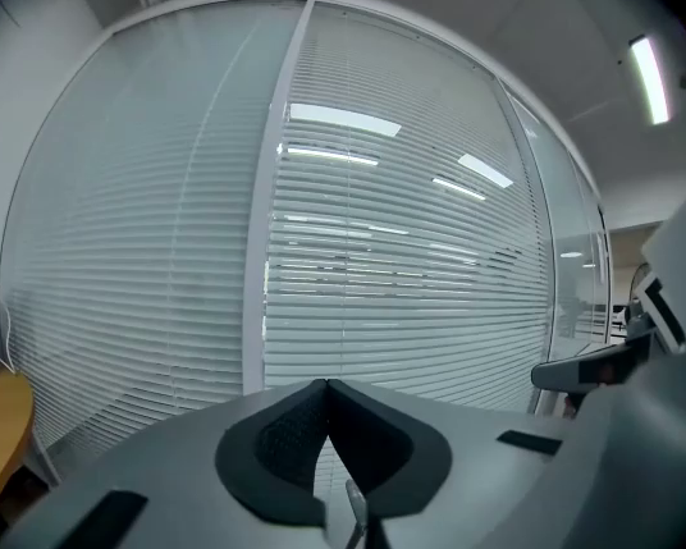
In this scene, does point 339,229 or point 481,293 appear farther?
point 481,293

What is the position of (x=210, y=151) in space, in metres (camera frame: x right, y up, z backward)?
(-0.248, 0.240, -0.289)

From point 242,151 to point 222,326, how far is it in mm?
322

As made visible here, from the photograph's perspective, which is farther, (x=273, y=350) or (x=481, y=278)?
(x=481, y=278)

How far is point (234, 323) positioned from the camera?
28.0cm

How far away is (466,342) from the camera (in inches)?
15.71

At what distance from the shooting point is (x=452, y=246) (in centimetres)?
40.4

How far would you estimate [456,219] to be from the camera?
0.415m

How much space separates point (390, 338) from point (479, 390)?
1.106ft

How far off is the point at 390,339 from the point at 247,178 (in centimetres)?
39.7

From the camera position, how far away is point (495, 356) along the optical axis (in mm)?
428

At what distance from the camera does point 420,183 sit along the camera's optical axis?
395mm

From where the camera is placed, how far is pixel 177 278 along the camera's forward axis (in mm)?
260

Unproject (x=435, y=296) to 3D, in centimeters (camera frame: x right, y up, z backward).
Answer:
(19.4, -4.4, -38.2)

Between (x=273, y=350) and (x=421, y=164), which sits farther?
(x=421, y=164)

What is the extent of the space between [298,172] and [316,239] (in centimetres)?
13.3

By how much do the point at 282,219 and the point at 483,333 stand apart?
0.523 meters

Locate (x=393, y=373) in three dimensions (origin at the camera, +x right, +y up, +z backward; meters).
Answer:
(0.100, -0.191, -0.345)

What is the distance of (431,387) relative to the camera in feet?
1.203

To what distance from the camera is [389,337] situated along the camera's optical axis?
348 millimetres

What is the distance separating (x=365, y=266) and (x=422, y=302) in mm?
142
